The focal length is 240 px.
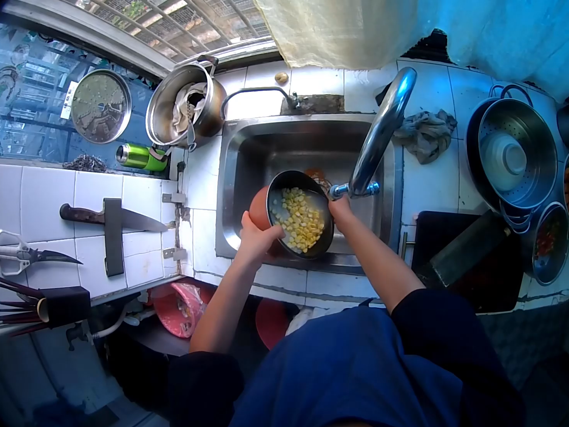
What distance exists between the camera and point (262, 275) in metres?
0.650

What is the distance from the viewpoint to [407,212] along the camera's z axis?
51.7 cm

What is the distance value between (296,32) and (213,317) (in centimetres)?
56.5

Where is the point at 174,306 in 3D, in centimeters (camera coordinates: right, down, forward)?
(-45.9, 37.7, 84.9)

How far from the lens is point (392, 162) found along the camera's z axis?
520 mm

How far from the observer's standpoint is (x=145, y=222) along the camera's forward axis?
619 millimetres

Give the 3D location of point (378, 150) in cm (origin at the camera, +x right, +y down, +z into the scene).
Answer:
(9.8, -6.7, 23.0)

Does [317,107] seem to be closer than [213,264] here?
Yes

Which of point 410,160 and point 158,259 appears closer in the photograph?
point 410,160

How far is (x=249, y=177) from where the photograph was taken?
764mm

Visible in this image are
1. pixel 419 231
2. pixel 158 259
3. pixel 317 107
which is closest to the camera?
pixel 419 231

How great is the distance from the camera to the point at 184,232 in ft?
2.429

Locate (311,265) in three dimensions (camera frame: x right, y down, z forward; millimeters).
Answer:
(68, 132, 588)

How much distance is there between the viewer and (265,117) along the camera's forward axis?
0.626 m

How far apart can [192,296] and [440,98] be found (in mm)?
977

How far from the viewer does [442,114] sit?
17.56 inches

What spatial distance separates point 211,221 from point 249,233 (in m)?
0.315

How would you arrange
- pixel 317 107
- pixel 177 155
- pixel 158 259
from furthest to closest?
pixel 177 155
pixel 158 259
pixel 317 107

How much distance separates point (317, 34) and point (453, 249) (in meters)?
0.573

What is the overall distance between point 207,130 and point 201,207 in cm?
23.7

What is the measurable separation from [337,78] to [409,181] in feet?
1.104

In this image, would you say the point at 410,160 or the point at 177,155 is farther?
the point at 177,155

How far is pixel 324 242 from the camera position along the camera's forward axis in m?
0.567
